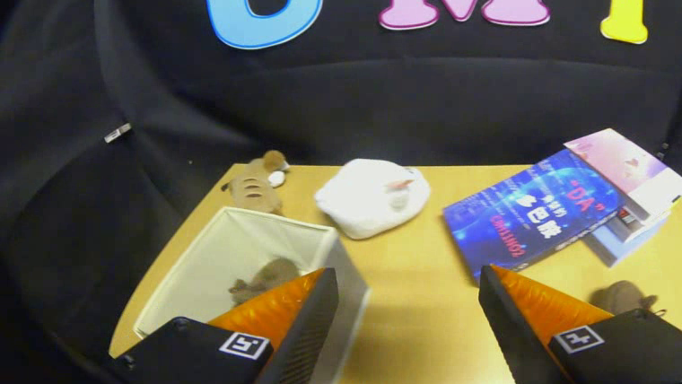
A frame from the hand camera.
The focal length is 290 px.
depth of the point at column 345, row 216
[millimetres] 472mm
depth of the point at column 640, row 167
[millimetres] 327mm
depth of the point at column 644, row 160
[millimetres] 333mm
depth of the point at column 257, row 305
[millimetres] 119mm
